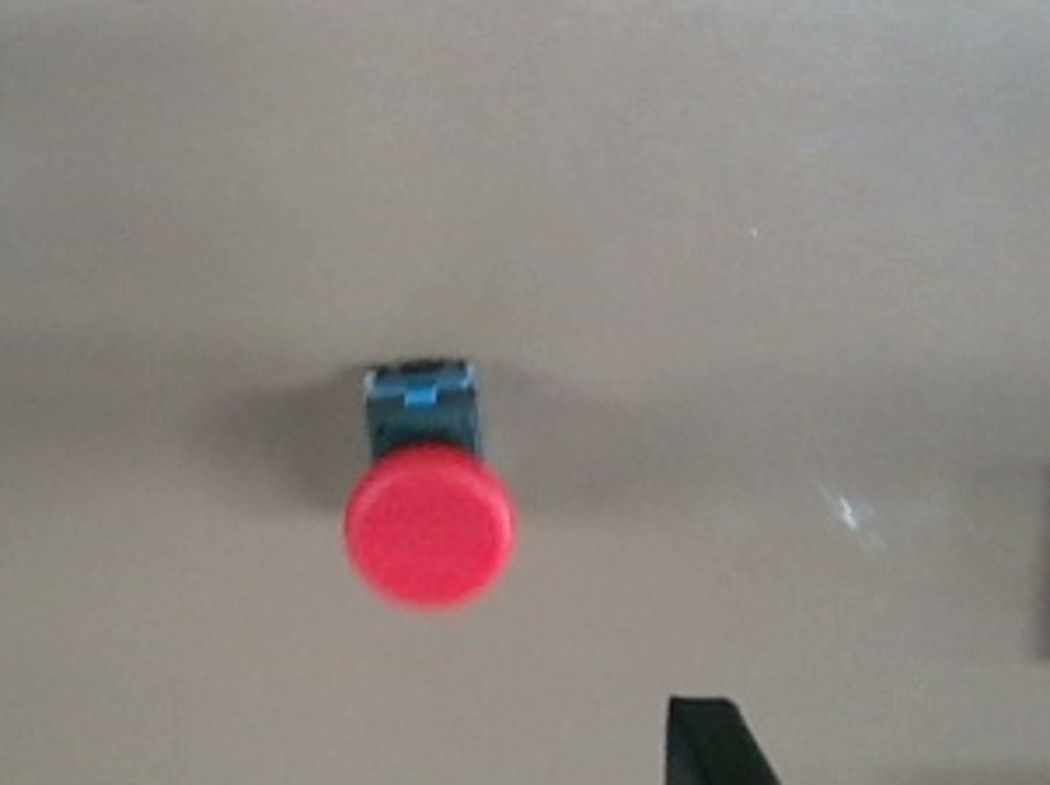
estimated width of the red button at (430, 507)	0.038 m
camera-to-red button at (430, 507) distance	0.304 m
